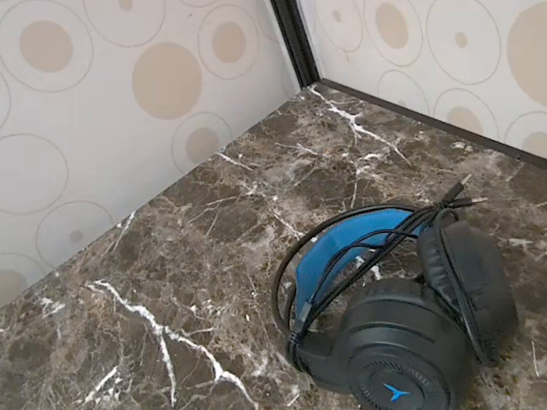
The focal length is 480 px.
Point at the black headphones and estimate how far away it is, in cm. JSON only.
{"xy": [430, 325], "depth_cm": 30.6}
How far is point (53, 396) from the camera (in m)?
0.475
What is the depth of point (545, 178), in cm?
49.1
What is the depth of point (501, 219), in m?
0.470
